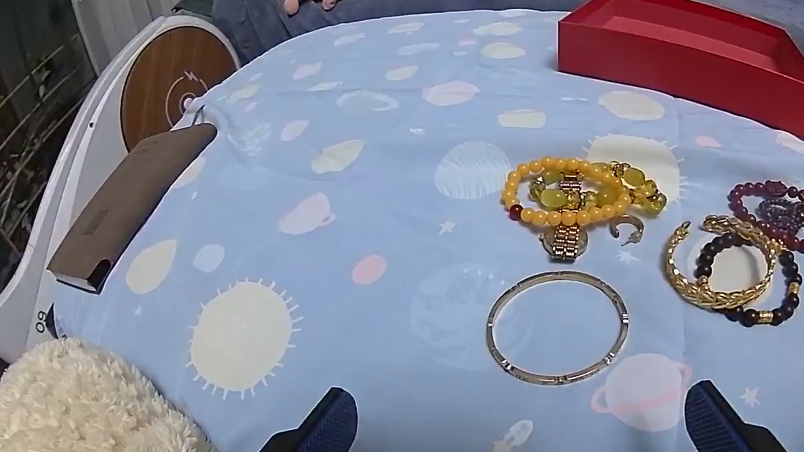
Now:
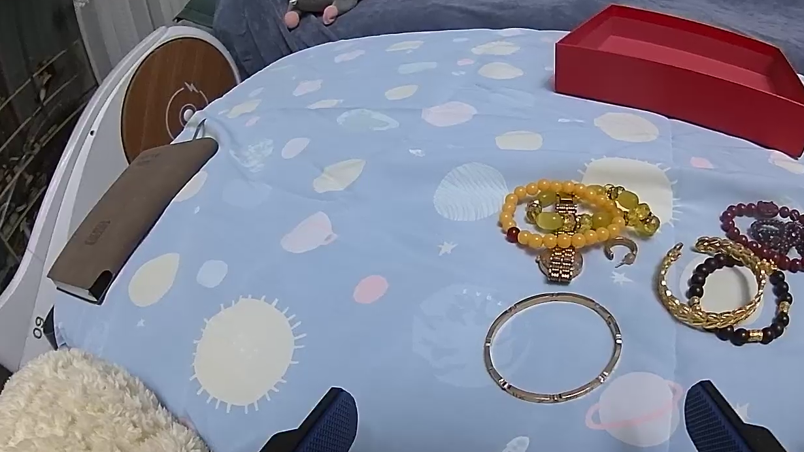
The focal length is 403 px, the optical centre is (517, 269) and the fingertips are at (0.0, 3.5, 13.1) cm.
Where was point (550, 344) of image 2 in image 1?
[555, 324]
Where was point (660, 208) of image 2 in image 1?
[667, 185]
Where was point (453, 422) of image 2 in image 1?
[454, 406]
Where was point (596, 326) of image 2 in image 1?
[602, 306]
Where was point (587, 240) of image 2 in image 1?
[592, 218]
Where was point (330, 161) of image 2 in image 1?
[329, 142]
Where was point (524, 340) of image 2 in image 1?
[528, 320]
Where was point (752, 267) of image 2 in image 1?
[761, 247]
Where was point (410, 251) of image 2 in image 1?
[410, 231]
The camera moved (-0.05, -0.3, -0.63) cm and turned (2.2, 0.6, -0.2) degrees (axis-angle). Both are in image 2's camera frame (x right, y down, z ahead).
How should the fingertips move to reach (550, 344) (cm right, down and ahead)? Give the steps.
Match in image 1: (555, 324)
Lens distortion: small
With the camera's turn undone = (555, 324) rotated by (-2.2, -0.6, 0.2) degrees = (551, 340)
Disparity in y = 340 − 344 = -4 px, too small to triangulate
Estimated depth ≈ 17.7 cm
Right of the camera = (x − centre x) × depth ÷ focal length = (550 − 517) × 17.7 ÷ 403 = 1.4 cm
Down from the camera = (y − centre y) × depth ÷ focal length = (344 − 269) × 17.7 ÷ 403 = 3.3 cm
From the fingertips = (right, down, depth) − fingertips = (1.4, 3.3, 17.7) − (0.0, 3.5, 13.1) = (1.4, -0.2, 4.6) cm
Is that point where the fingertips would close? no
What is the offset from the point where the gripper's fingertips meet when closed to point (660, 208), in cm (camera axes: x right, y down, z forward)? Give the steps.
Match in image 1: (667, 185)
Lens distortion: small
With the camera's turn undone = (667, 185) rotated by (-2.2, -0.6, 0.2) degrees = (661, 202)
Disparity in y = 202 − 208 = -6 px, too small to triangulate
Estimated depth ≈ 23.9 cm
Right of the camera ≈ 8.9 cm
Down from the camera ≈ -3.8 cm
From the fingertips = (right, down, depth) − fingertips = (8.9, -3.8, 23.9) − (0.0, 3.5, 13.1) = (8.9, -7.3, 10.8) cm
Is that point where the fingertips would close? no
